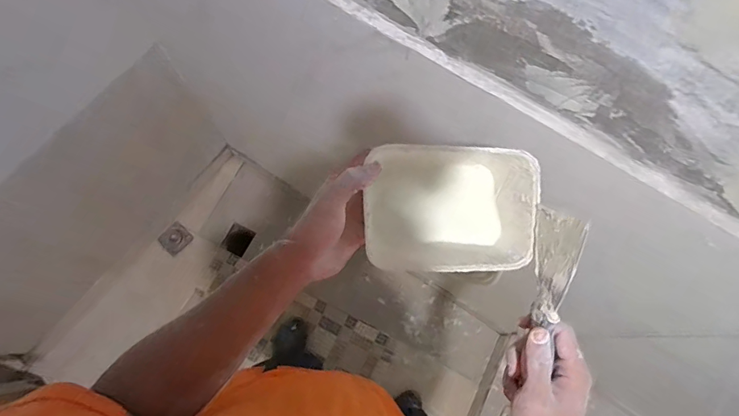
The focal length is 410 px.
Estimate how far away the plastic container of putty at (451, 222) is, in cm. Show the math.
Opposite edges: (363, 200), (540, 200)
Real size ≈ 18.4 cm
Apparent size = 540 − 363 = 177 px
Depth = focal length × real size / apparent size = 410 × 18.4 / 177 = 42.6 cm
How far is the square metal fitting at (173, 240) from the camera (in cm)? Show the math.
Opposite edges: (164, 249), (186, 227)
Real size ≈ 11.7 cm
Apparent size = √((186 − 164)² + (249 − 227)²) = 31 px
Depth = focal length × real size / apparent size = 410 × 11.7 / 31 = 154.7 cm
